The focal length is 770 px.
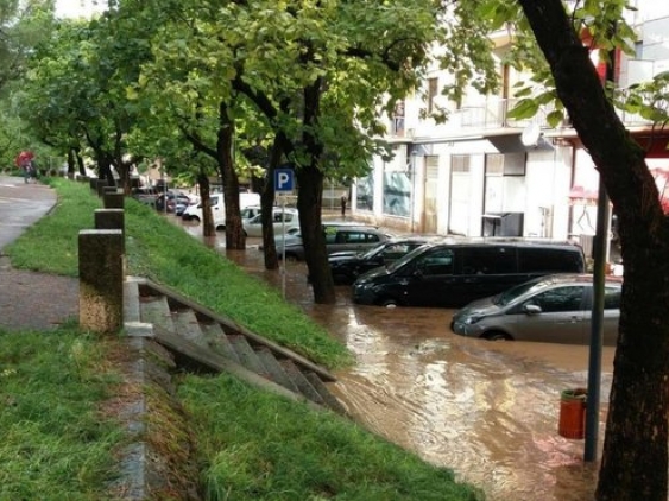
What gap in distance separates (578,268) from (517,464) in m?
9.57

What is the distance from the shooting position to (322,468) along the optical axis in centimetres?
454

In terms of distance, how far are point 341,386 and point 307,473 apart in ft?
18.0

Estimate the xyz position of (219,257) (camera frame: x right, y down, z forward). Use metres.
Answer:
(-2.71, 0.15, 17.99)

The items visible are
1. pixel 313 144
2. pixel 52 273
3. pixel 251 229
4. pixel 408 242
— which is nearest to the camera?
pixel 52 273

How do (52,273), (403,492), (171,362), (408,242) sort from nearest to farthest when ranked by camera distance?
(403,492)
(171,362)
(52,273)
(408,242)

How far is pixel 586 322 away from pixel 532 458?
5.21 metres

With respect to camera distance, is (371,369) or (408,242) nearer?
(371,369)

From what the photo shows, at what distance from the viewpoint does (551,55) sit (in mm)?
5395

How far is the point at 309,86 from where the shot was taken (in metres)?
14.2

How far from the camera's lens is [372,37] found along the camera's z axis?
13233mm

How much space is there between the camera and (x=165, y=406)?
4663 millimetres

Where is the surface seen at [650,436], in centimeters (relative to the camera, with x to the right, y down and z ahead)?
(227, 134, 550)

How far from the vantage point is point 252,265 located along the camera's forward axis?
23772 mm

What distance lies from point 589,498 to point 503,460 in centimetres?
114

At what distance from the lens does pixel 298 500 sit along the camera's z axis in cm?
404

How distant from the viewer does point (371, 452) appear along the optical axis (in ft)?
17.3

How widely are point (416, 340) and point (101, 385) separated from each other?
29.9 ft

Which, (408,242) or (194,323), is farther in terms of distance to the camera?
(408,242)

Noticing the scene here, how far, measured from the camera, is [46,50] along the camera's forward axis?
29.1 m

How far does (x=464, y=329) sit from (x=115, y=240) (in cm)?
855

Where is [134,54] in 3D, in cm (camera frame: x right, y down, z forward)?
(-372, -366, 1426)

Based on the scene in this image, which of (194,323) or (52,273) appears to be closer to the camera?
(194,323)
